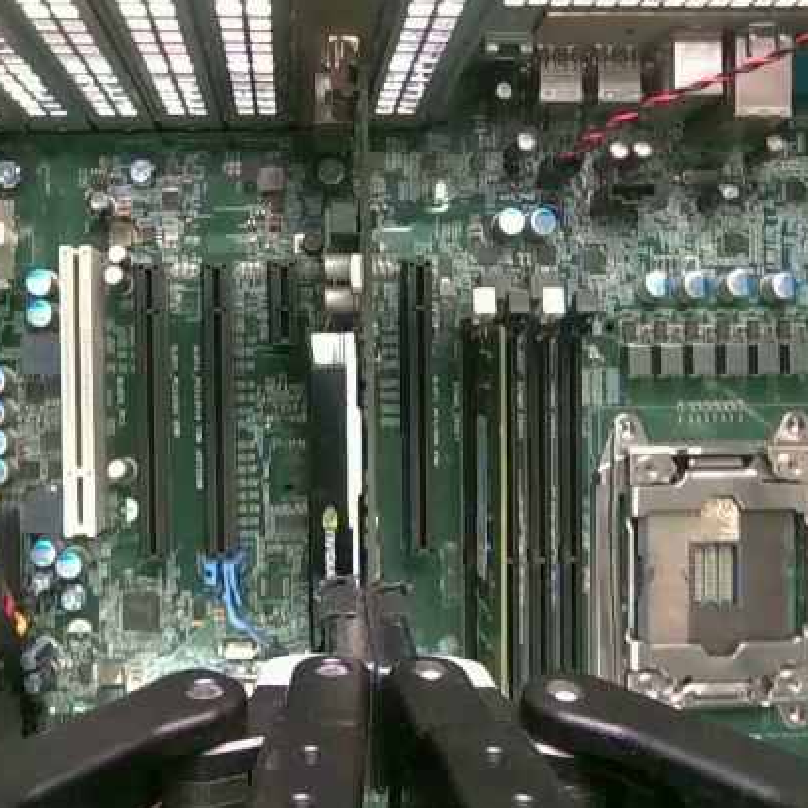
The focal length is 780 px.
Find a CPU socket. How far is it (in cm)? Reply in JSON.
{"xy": [719, 523], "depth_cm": 24.5}
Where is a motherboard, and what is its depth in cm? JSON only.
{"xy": [472, 363], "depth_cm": 24.4}
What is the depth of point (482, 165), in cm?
24.5
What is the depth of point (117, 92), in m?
0.210
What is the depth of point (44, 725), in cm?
24.0
